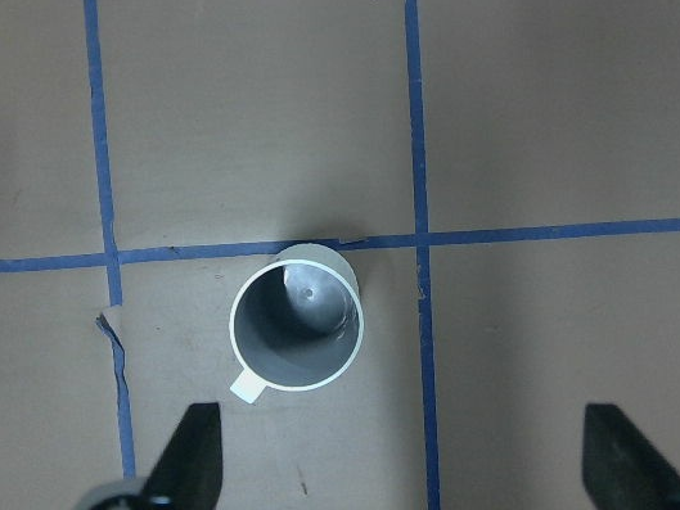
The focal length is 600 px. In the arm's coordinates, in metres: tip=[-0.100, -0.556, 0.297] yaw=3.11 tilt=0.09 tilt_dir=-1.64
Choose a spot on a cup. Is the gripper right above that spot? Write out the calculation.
Cup: pixel (295, 323)
Where the gripper would land: (370, 269)
Error right in the picture ~ -0.060 m
Error up in the picture ~ -0.042 m
Picture right, in the arm's axes = (cos(yaw), sin(yaw)) = (cos(3.11), sin(3.11)) = (-1.000, 0.032)
Picture up, in the arm's axes = (-sin(yaw), cos(yaw)) = (-0.032, -1.000)
Move = error right * picture right + error up * picture up = -0.060 * (-1.000, 0.032) + (-0.042) * (-0.032, -1.000) = (0.061, 0.040) m
New position = tip + move = (-0.100, -0.556) + (0.061, 0.040) = (-0.039, -0.516) m
Distance to move = sqrt(0.061**2 + 0.040**2) = 0.073 m
Lined up (within 0.02 m)? 0.073 >= 0.02, so no
